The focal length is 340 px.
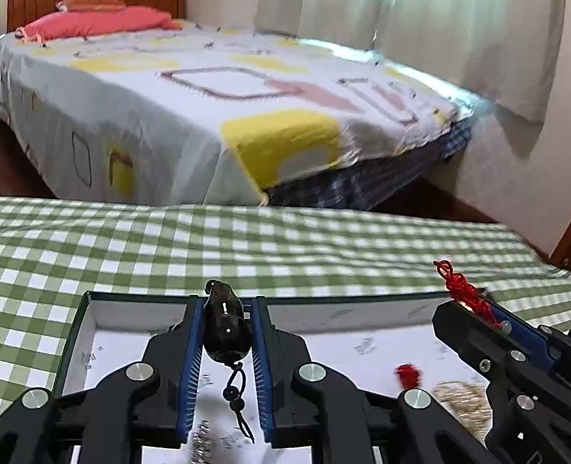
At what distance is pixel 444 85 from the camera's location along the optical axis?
1374 millimetres

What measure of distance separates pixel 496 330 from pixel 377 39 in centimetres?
176.3

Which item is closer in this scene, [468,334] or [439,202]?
[468,334]

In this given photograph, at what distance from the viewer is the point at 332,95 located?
2.212 ft

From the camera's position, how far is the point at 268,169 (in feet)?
1.375

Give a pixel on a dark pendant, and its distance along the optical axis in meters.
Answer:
(224, 328), 0.110 meters

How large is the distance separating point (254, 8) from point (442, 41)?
1.248 metres

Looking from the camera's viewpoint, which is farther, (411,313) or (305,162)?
(305,162)

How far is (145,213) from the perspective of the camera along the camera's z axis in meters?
0.331

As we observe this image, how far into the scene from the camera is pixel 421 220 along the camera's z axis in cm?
47.1

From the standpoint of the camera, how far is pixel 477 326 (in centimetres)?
12.3

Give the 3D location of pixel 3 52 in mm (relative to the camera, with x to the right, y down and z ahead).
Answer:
(-1300, -873, 1037)

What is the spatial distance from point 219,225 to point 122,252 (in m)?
0.107

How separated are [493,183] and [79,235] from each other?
5.584 feet

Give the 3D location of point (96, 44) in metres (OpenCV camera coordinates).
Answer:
(-0.697, -0.732, 1.020)

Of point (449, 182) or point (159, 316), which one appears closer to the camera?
point (159, 316)

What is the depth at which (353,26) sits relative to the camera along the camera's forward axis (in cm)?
146.2

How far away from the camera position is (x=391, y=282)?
0.979 ft
